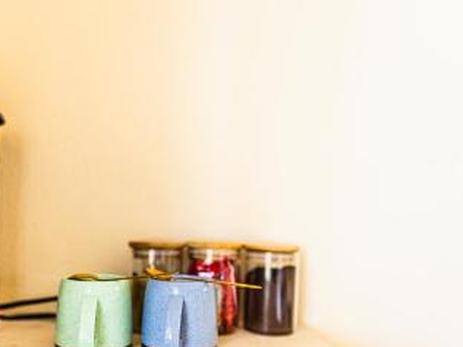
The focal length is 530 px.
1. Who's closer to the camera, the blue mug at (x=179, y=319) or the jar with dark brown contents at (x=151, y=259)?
The blue mug is in front.
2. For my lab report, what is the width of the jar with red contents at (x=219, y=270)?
0.063m
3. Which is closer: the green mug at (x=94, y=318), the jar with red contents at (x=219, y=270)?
That would be the green mug.
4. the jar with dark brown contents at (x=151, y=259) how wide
Just about 0.062m.
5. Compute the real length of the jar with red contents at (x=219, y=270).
Approximately 0.117m.
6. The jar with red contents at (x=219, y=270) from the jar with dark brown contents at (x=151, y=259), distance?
Around 0.087m, point to point.
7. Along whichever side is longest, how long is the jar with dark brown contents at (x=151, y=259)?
Best guess, 0.119m.
